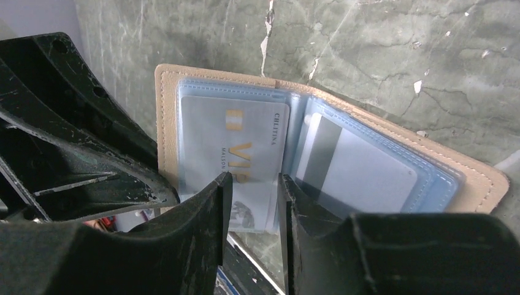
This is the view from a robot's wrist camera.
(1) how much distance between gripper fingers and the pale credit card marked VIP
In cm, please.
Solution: around 2.6 cm
